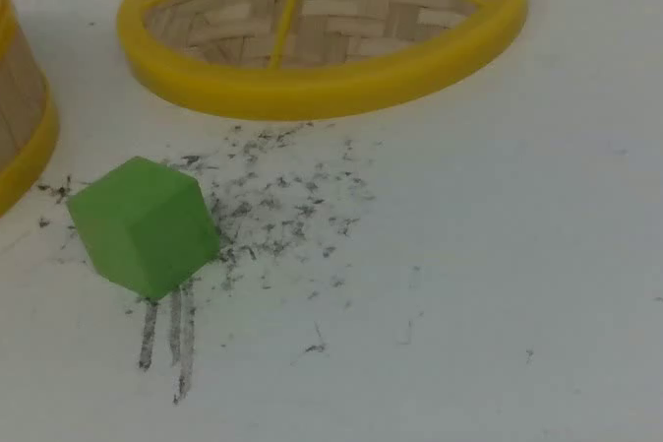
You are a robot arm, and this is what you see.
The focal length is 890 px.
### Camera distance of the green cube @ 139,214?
282 millimetres

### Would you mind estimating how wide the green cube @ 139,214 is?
44 millimetres

